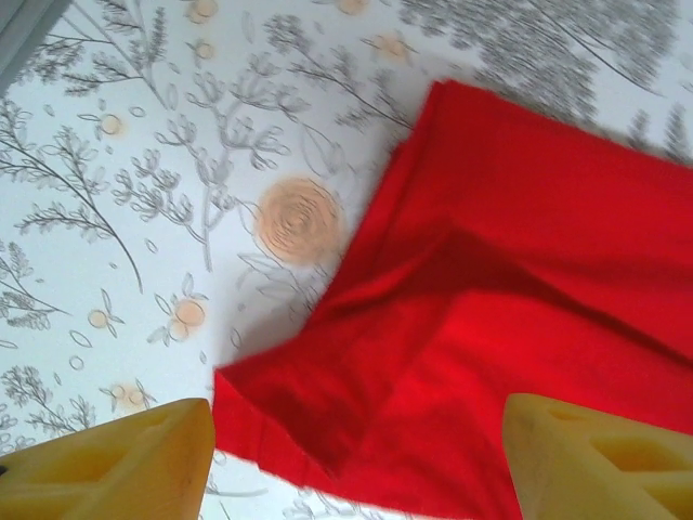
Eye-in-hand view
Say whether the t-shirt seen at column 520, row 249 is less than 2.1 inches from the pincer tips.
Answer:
no
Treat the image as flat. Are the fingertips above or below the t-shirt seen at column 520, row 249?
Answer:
below
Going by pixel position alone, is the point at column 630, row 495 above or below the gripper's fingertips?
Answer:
below
